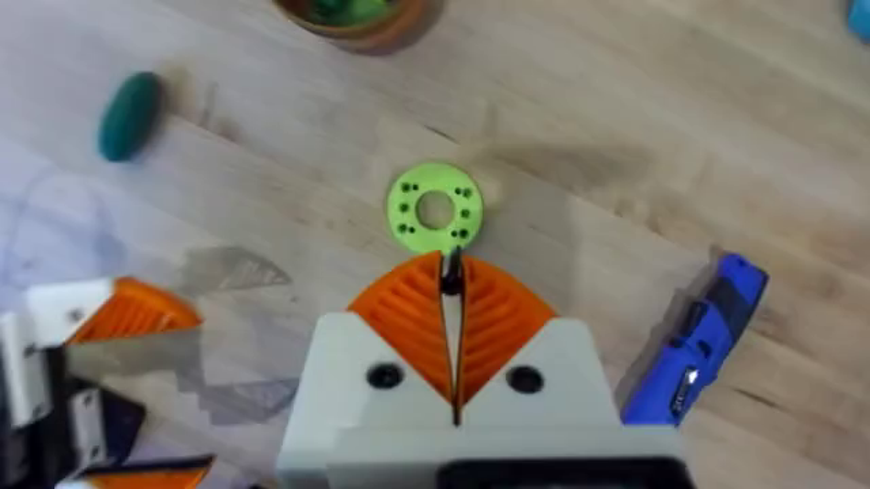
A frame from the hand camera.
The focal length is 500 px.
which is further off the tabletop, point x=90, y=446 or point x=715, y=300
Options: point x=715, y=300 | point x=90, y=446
point x=90, y=446
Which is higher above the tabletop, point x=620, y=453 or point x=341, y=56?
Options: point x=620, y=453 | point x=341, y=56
point x=620, y=453
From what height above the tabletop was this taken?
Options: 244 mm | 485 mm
485 mm
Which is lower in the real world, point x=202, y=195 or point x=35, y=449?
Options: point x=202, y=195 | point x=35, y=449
point x=202, y=195
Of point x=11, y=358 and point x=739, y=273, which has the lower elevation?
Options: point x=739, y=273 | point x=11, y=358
point x=739, y=273
